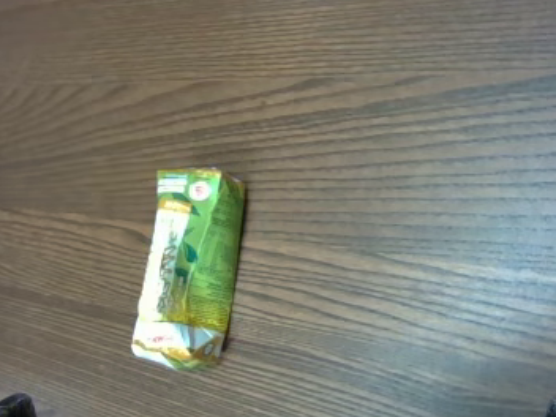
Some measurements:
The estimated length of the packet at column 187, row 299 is 0.135 metres.
